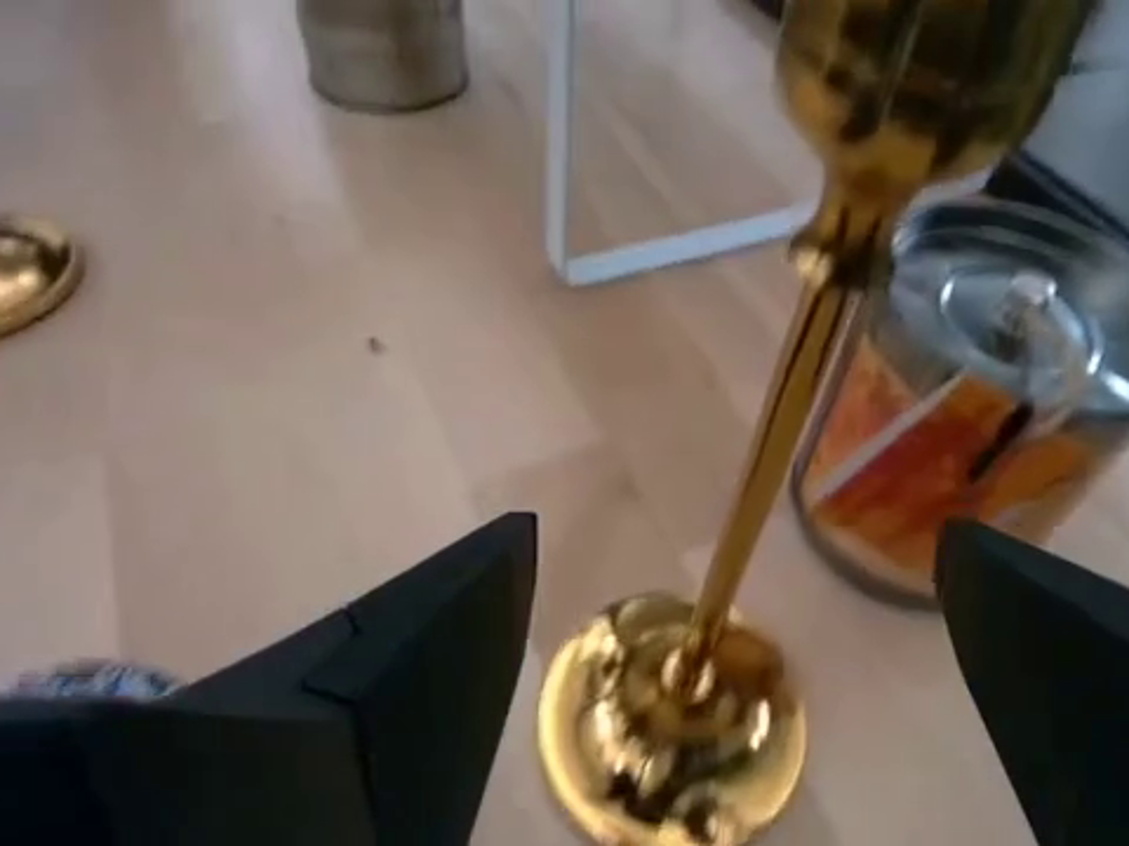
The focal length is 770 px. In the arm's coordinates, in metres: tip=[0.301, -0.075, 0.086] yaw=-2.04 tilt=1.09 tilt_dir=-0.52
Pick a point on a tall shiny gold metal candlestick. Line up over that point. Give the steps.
Tall shiny gold metal candlestick: at (5, 262)
Where the gripper would land: (746, 551)
Offset right in the image ~ -0.229 m
Offset up in the image ~ 0.151 m
Image right, in the arm's axes = (cos(yaw), sin(yaw)) = (cos(-2.04), sin(-2.04)) = (-0.452, -0.892)
Image up, in the arm's axes = (-sin(yaw), cos(yaw)) = (0.892, -0.452)
Move = offset right * image right + offset up * image up = -0.229 * (-0.452, -0.892) + 0.151 * (0.892, -0.452) = (0.238, 0.136) m
New position = tip + move = (0.301, -0.075) + (0.238, 0.136) = (0.539, 0.061) m
Length of the move = sqrt(0.238**2 + 0.136**2) = 0.274 m
Lined up before the move (within 0.02 m)? 0.274 >= 0.02, so no
